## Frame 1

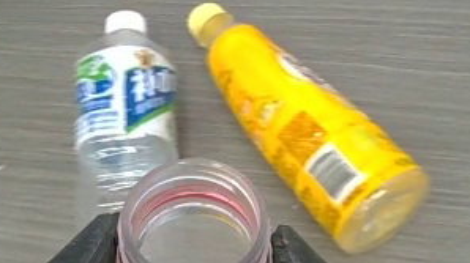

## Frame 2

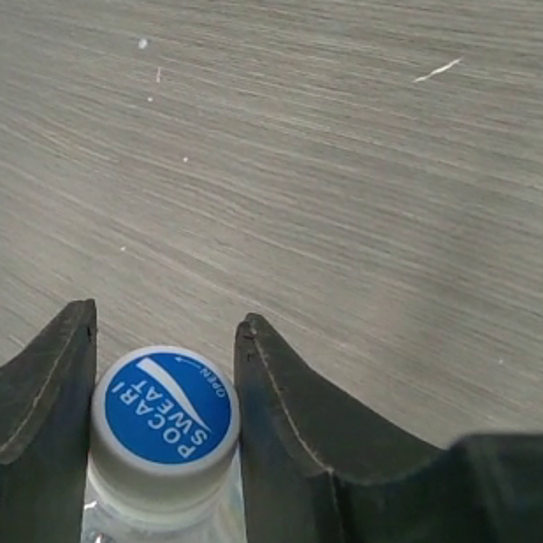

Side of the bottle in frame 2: left.
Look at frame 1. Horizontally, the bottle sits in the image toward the right.
